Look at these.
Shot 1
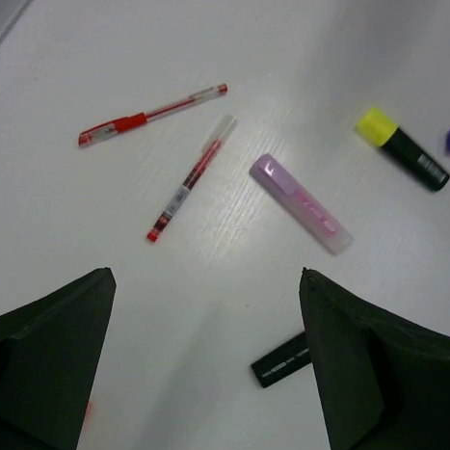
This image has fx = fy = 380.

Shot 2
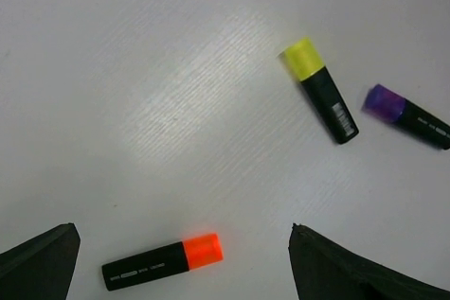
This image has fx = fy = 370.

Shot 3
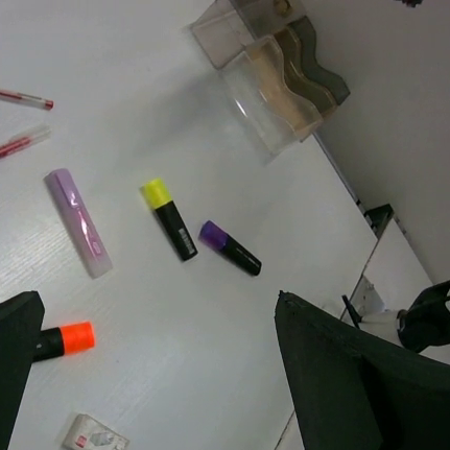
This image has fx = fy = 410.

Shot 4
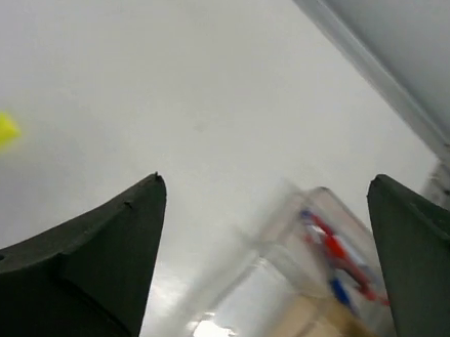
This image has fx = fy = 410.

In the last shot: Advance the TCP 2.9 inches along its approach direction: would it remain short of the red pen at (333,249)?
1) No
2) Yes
2)

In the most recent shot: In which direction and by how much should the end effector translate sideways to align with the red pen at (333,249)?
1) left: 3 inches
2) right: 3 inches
2)

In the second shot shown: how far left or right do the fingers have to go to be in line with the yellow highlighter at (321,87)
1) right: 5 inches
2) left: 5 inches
1)

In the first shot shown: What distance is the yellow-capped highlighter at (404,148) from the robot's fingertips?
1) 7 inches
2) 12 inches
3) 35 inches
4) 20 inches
2)

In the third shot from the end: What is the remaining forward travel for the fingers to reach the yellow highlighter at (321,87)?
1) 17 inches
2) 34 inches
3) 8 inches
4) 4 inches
3)

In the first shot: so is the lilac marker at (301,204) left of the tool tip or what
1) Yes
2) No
2)

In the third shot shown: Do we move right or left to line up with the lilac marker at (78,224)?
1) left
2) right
1)

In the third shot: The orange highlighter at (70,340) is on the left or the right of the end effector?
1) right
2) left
2)

